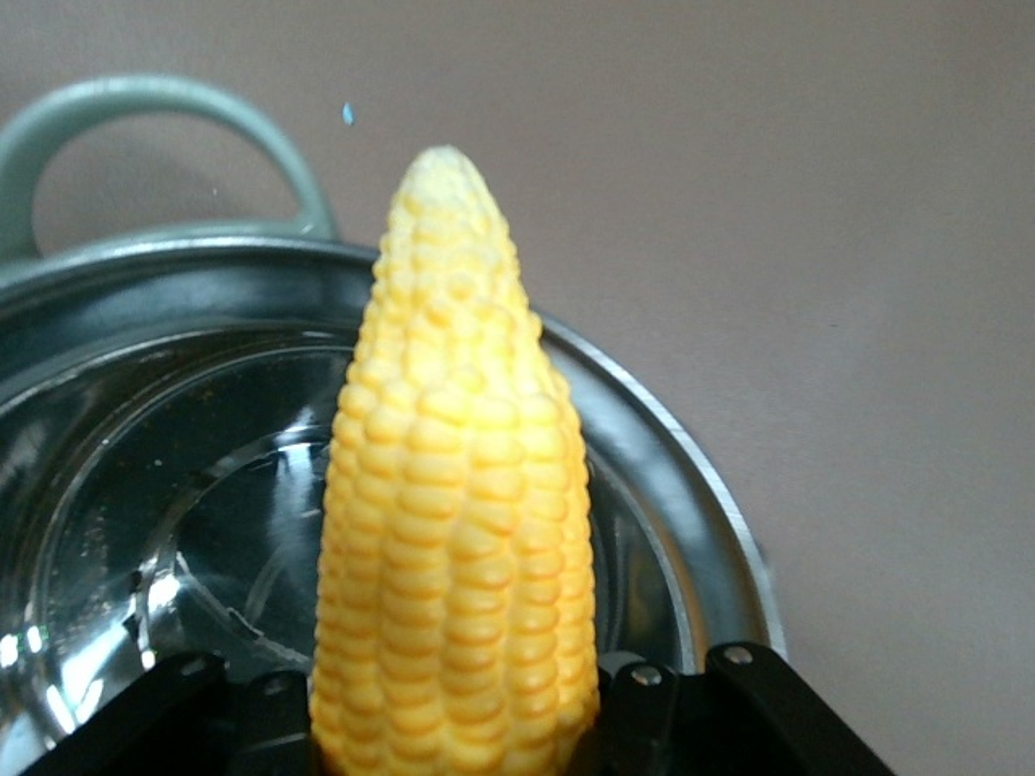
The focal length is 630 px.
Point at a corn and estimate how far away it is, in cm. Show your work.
Position in the image: (458, 653)
Endpoints: (330, 462), (583, 460)
Size in the image = √((583 − 330)² + (462 − 460)²) = 253 px
Physical size ≈ 4.1 cm
Depth = focal length × physical size ÷ size in the image = 630 × 4.1 ÷ 253 = 10.2 cm
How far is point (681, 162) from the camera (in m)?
0.277
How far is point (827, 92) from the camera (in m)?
0.284
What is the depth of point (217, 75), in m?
0.246
